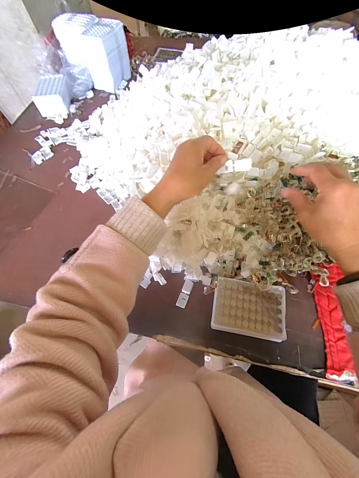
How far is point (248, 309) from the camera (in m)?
0.391
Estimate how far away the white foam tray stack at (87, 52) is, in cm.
76.9
